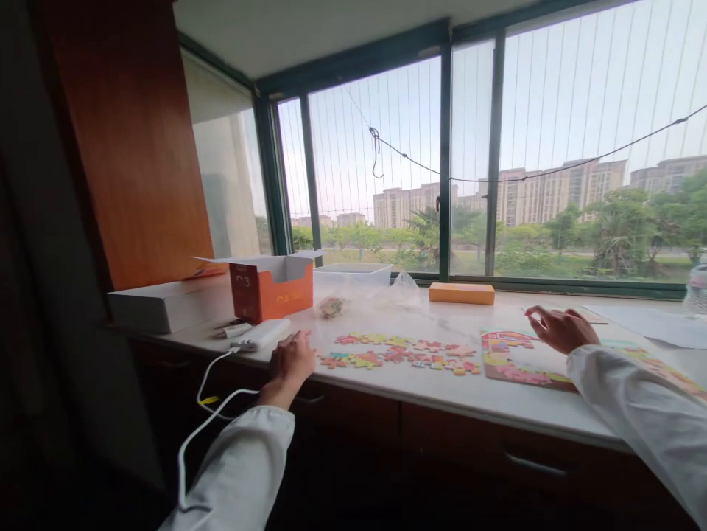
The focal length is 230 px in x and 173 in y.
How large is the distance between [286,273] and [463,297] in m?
0.659

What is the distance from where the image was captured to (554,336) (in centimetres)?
37.8

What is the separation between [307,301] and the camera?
2.824 ft

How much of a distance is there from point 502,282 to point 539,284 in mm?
138

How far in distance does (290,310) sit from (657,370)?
0.872 m

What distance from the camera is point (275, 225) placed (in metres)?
1.376

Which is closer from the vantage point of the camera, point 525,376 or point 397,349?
point 525,376

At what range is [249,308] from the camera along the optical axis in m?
0.752

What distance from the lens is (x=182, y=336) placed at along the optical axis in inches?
27.93

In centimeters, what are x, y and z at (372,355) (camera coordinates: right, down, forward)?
(4.2, 24.5, 48.3)

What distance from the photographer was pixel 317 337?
597mm

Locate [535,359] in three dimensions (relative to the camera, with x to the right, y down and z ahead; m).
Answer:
(0.355, 0.244, 0.412)

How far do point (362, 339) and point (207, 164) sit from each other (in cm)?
184.0

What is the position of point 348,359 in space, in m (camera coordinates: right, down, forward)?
(-0.007, 0.249, 0.483)

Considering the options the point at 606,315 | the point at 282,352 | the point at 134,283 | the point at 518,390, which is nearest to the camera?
the point at 518,390

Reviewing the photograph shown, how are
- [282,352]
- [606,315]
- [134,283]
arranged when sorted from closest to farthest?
[282,352] < [606,315] < [134,283]

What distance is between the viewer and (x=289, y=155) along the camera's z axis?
3482 millimetres

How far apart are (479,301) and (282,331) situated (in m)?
0.650

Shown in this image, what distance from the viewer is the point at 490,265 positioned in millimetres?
973

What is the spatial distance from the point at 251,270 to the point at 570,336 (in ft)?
2.452

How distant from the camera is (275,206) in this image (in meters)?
1.365

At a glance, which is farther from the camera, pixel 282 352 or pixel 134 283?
pixel 134 283

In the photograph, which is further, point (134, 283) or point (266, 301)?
point (134, 283)
